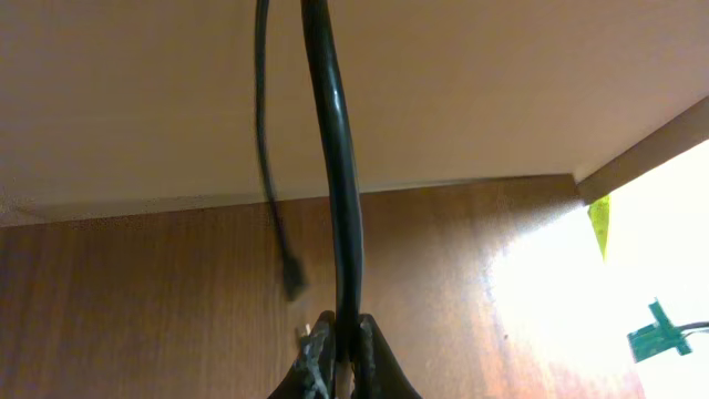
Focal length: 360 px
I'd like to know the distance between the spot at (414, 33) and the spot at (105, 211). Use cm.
Close to 46.2 centimetres.

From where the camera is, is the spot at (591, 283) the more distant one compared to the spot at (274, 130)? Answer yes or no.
yes

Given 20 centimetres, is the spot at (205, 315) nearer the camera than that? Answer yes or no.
no

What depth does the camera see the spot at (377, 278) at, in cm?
The depth is 43.4 centimetres.

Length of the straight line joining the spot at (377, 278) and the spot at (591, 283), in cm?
Approximately 25.3 centimetres.

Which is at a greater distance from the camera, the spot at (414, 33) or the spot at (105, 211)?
The spot at (105, 211) is further away.

